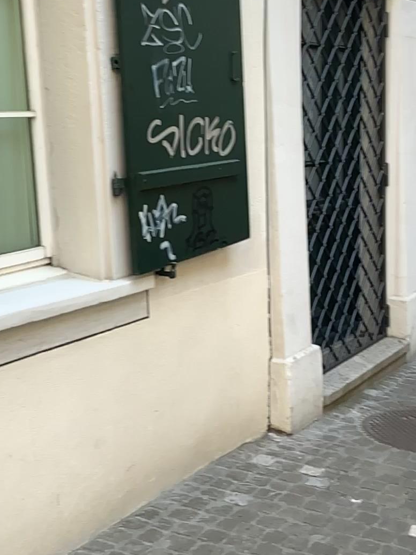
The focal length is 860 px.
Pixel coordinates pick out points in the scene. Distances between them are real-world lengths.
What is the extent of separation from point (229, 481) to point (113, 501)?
0.58 meters

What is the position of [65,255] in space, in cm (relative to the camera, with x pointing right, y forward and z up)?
(-53, 319, 8)

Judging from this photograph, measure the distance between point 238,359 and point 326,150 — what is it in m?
1.28

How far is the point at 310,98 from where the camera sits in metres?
4.27

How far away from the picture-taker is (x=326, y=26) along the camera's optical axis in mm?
4429

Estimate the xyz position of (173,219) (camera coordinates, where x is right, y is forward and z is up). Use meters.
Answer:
(-0.13, 3.29, 0.22)

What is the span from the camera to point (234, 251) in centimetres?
388

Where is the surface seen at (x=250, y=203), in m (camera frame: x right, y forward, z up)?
(0.19, 3.92, 0.34)

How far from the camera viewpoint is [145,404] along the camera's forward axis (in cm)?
337

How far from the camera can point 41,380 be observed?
2864mm

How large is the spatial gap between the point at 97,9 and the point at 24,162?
2.03 ft

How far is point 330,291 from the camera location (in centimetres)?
477

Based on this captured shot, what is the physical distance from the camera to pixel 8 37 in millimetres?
3083

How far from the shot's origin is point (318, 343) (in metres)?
4.74

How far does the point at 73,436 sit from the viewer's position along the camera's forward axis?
3014mm
